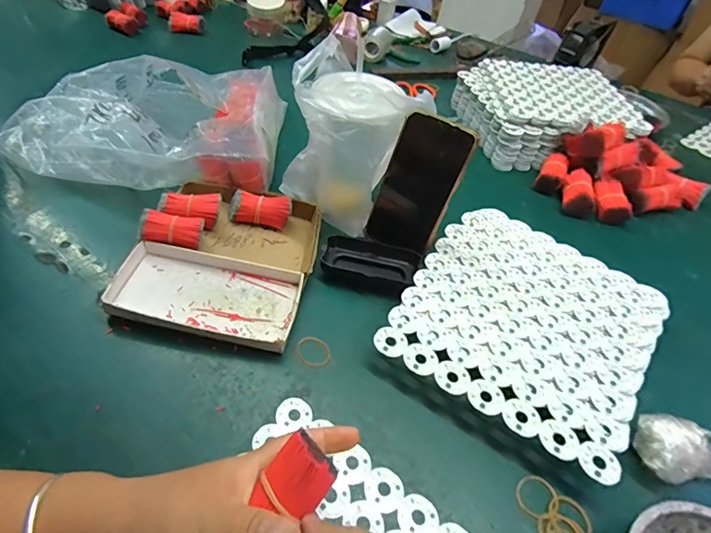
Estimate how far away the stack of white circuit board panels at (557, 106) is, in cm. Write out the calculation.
Edges: (451, 97), (652, 129)
Physical span ≈ 34.6 cm
Apparent span = √((652 − 451)² + (129 − 97)²) = 204 px
Focal length ≈ 440 px
Distance = focal length × physical span ÷ apparent span = 440 × 34.6 ÷ 204 = 74.6 cm
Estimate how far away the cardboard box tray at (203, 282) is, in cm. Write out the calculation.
Edges: (117, 270), (298, 310)
Physical span ≈ 21.0 cm
Apparent span = √((298 − 117)² + (310 − 270)²) = 185 px
Distance = focal length × physical span ÷ apparent span = 440 × 21.0 ÷ 185 = 49.9 cm
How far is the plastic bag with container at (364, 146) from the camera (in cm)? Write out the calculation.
Edges: (426, 92), (340, 231)
Physical span ≈ 19.7 cm
Apparent span = √((426 − 340)² + (231 − 92)²) = 163 px
Distance = focal length × physical span ÷ apparent span = 440 × 19.7 ÷ 163 = 53.2 cm
